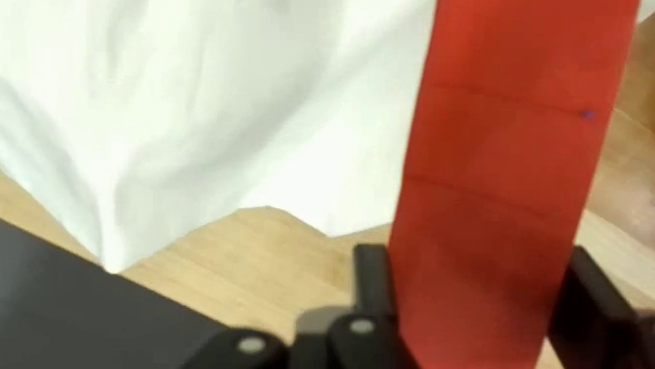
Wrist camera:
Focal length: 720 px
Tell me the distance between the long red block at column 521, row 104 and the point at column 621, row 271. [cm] 30.8 cm.
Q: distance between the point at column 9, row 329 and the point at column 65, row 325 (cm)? 17.2 cm.
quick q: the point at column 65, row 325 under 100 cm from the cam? Nope.
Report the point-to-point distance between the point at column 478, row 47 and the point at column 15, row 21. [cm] 21.7 cm.
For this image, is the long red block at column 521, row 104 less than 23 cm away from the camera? Yep.
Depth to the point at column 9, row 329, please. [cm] 205.4 cm.
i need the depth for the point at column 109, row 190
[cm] 30.3 cm.
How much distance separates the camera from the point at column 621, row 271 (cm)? 41.3 cm.
